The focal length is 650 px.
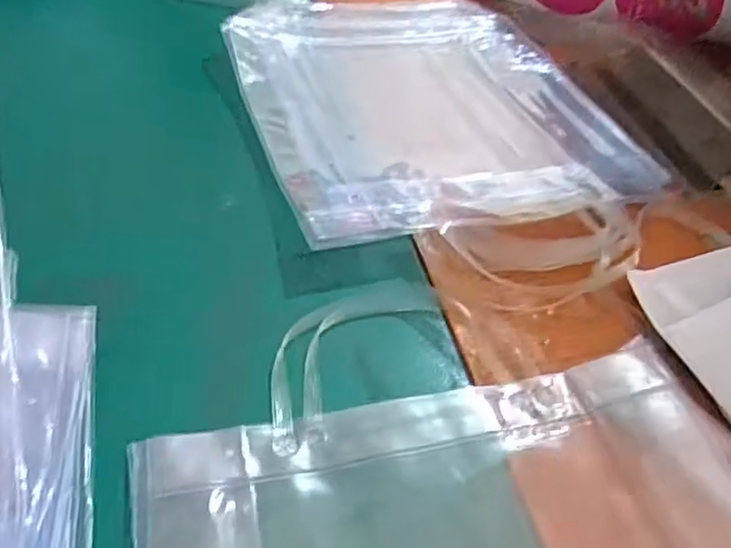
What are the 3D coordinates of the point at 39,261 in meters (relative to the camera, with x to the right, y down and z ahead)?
(-0.378, -0.014, 0.764)

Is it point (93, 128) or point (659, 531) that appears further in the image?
point (93, 128)

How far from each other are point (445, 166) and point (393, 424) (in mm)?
236

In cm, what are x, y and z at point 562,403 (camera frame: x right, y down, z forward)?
(10.6, 7.0, 34.6)

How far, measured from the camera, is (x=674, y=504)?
0.306 meters

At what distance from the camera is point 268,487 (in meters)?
0.299

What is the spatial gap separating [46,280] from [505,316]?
590 millimetres

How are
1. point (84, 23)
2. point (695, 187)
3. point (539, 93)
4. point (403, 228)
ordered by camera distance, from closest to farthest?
point (403, 228) → point (695, 187) → point (539, 93) → point (84, 23)

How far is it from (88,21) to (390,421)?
0.578 m

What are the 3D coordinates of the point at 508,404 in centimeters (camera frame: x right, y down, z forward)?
(7.7, 7.0, 34.5)

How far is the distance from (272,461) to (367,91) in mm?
363

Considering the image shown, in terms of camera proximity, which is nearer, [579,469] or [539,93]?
[579,469]

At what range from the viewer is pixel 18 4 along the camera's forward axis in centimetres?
65.1

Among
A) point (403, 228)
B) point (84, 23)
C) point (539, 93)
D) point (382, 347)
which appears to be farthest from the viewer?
point (84, 23)

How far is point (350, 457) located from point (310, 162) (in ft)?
0.745

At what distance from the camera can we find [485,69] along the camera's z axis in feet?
2.010

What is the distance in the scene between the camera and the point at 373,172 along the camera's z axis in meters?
0.473

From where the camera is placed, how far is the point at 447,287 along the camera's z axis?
1.324 ft

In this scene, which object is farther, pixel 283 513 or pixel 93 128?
pixel 93 128

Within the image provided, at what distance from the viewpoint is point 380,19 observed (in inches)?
26.09

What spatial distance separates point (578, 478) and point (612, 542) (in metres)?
0.033

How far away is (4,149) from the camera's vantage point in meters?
0.704

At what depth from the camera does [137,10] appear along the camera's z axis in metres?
0.693
